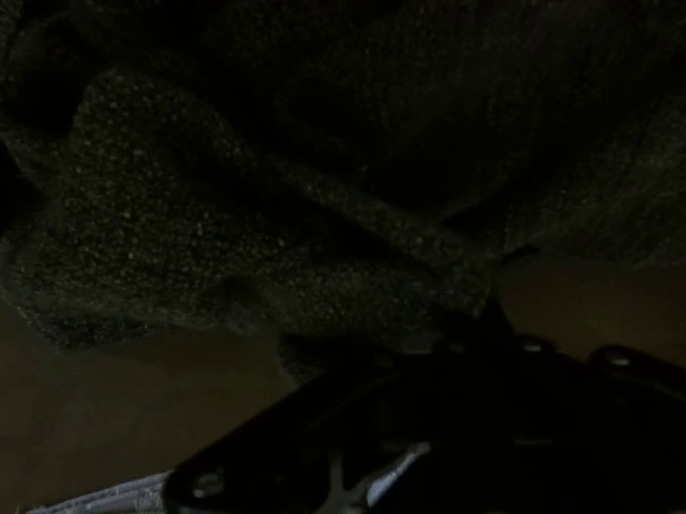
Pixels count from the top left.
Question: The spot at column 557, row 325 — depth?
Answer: 420 mm

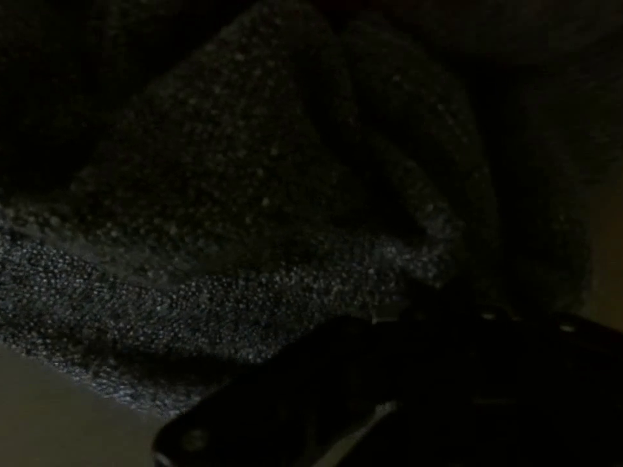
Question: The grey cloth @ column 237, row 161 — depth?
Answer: 139 mm

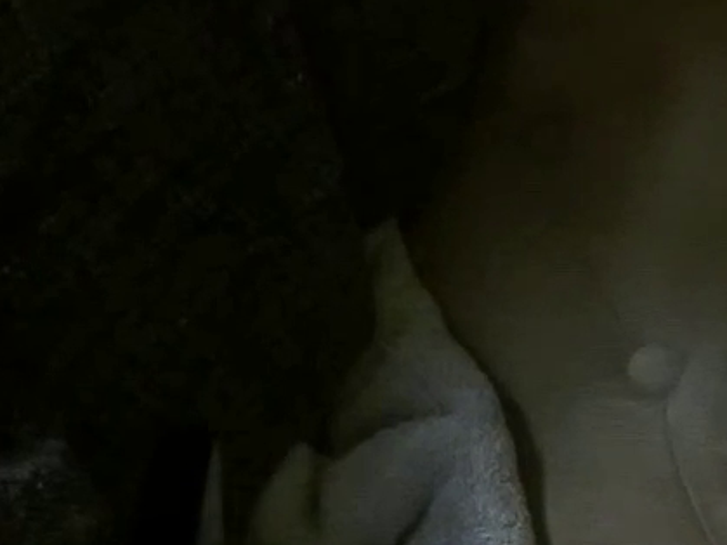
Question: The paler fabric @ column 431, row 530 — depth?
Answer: 480 mm

